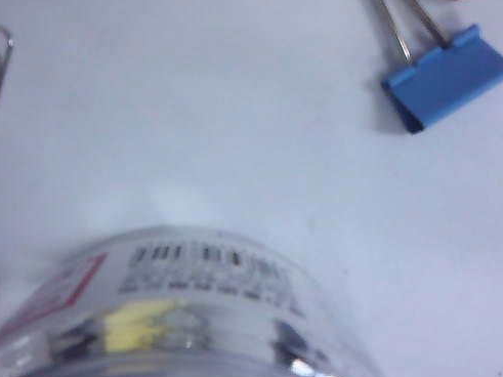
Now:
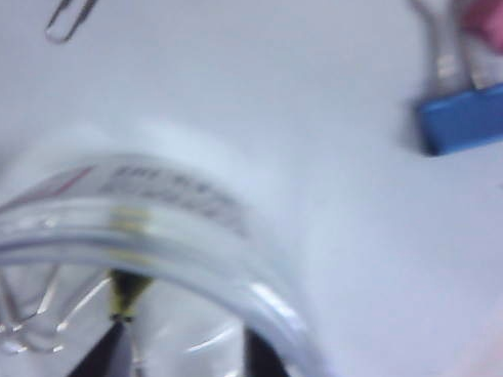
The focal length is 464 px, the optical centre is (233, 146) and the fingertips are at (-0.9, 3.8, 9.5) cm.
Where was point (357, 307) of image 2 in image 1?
[397, 324]
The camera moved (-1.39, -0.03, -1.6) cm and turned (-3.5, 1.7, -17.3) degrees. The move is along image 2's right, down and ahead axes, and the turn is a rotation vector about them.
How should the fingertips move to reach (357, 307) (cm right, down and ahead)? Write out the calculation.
In image 1: (397, 324)
Lens distortion: small
With the camera's turn undone = (397, 324) rotated by (3.5, -1.7, 17.3) degrees = (324, 328)
Shift in x = 324 − 357 = -33 px
Pixels from centre = 324 − 233 = 91 px
Depth = (focal length × move right − pixels from centre × move ahead) / shift = (464 × (-1.39) − 91 × (-1.6)) / (-33) = (-644.96 − (-145.6)) / (-33) = -499.36 / (-33) = 15.1 cm
Right of the camera = (x − centre x) × depth / focal length = (357 − 233) × 15.1 / 464 = 4.0 cm
Down from the camera = (y − centre y) × depth / focal length = (307 − 146) × 15.1 / 464 = 5.2 cm
Offset = (right, down, depth) − fingertips = (4.0, 5.2, 15.1) − (-0.9, 3.8, 9.5) = (4.9, 1.4, 5.6) cm
Between the fingers? no
